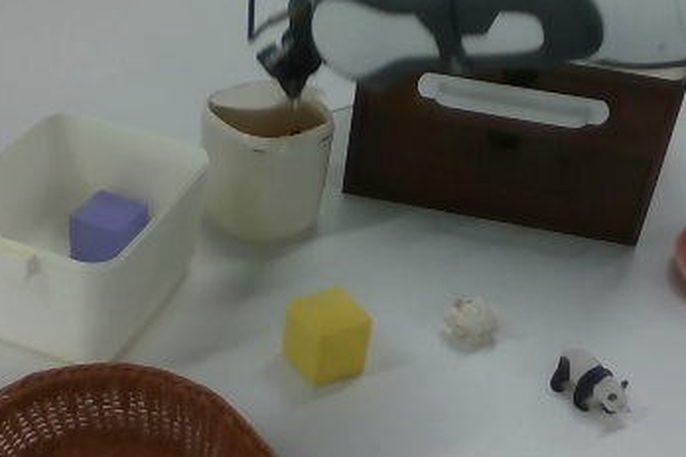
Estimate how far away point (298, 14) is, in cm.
110.6
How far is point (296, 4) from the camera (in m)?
1.103
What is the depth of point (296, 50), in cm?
113.7
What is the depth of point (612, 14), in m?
0.784
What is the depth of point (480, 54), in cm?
84.8
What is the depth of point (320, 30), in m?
0.929
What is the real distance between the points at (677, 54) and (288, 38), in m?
0.437
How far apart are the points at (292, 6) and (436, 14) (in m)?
0.282
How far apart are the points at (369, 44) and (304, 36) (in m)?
0.221
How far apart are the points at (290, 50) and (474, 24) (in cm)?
32.6
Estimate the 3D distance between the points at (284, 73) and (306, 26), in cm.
7.2
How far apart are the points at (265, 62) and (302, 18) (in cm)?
6.4
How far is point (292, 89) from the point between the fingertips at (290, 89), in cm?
1.6
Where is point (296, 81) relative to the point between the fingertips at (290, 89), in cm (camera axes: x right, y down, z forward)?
0.6, -0.5, -2.9
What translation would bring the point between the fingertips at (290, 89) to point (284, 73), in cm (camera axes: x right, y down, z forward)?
-0.6, -0.6, -8.3
